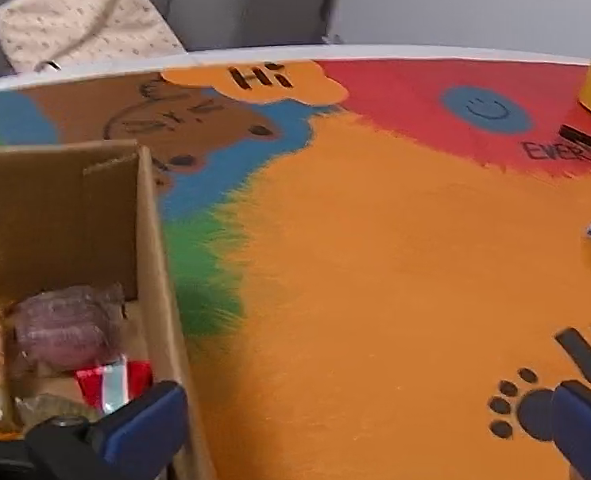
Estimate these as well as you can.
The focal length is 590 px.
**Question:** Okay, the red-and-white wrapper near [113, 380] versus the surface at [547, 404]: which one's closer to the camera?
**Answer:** the red-and-white wrapper near [113, 380]

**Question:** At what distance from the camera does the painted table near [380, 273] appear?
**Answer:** around 362 millimetres

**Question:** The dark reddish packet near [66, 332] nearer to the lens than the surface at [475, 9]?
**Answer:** yes

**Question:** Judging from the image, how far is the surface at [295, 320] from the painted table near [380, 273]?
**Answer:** around 68 millimetres

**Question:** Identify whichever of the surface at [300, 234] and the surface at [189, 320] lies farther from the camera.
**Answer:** the surface at [300, 234]

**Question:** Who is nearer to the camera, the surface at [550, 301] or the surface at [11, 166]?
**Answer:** the surface at [11, 166]

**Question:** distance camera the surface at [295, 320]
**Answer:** around 325 millimetres

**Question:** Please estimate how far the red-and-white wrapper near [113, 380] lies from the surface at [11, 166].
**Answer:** around 104 millimetres

